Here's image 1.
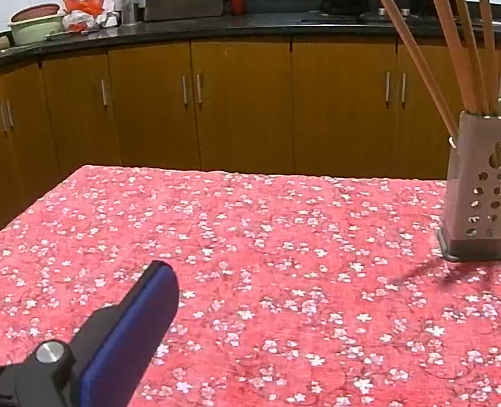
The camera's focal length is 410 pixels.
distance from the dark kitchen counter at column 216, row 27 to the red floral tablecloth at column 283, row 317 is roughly 136cm
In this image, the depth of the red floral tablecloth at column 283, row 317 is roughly 31cm.
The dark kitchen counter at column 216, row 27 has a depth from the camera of 144cm.
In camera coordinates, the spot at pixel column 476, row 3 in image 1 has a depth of 158cm.
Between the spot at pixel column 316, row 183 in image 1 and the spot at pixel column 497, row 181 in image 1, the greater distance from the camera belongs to the spot at pixel column 316, row 183 in image 1.
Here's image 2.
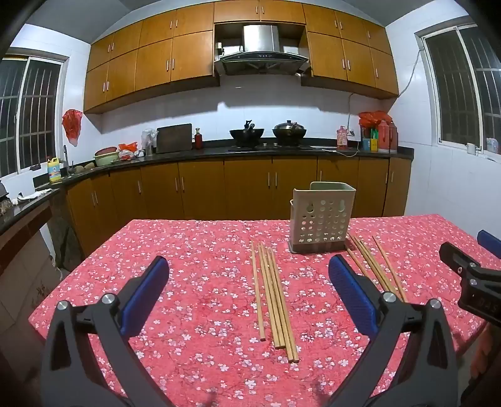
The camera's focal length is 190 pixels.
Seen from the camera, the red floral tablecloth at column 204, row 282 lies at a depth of 32cm.
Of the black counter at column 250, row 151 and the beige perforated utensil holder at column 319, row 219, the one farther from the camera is the black counter.
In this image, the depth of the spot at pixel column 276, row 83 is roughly 176cm.
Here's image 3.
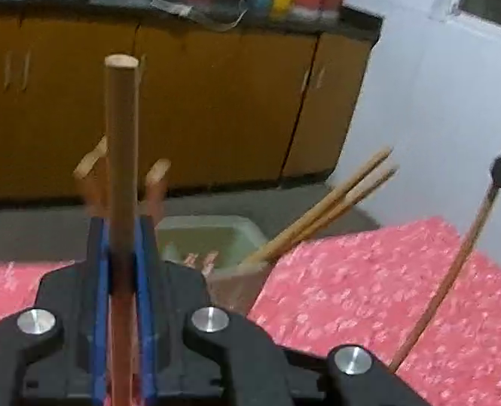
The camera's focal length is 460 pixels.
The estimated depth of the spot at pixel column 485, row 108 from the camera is 165cm.
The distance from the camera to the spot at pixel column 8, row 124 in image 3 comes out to 129cm.
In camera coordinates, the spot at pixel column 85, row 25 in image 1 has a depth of 189cm.
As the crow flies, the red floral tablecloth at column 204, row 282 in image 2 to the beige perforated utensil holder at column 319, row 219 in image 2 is 26cm.
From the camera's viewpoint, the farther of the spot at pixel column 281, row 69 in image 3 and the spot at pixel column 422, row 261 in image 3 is the spot at pixel column 281, row 69 in image 3.
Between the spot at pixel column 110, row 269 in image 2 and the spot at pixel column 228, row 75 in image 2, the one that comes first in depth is the spot at pixel column 110, row 269 in image 2.
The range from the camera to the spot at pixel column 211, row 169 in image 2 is 148cm.
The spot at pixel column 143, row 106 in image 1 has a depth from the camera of 159cm.
